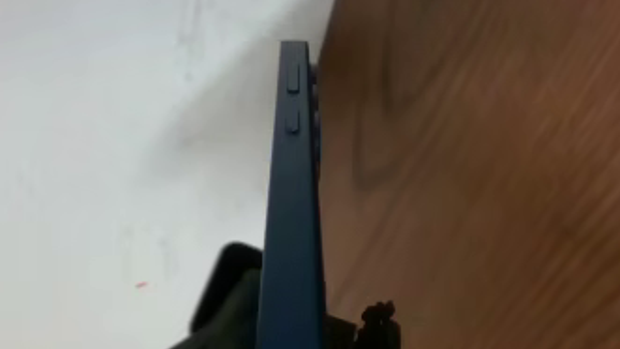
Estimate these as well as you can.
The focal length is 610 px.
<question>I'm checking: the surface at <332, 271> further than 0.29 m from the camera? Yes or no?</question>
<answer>yes</answer>
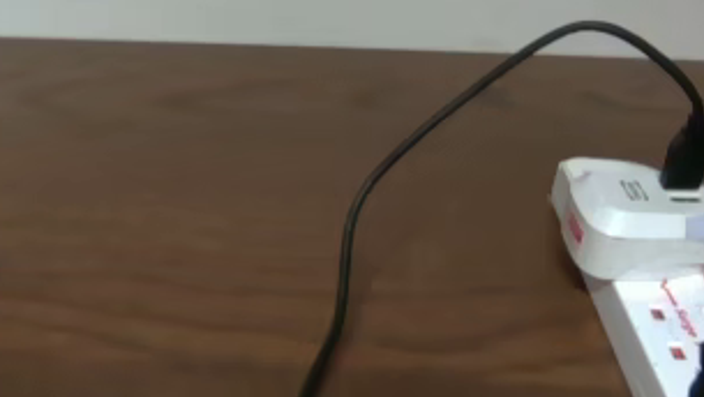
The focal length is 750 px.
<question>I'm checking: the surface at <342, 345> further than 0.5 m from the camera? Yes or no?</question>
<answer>no</answer>
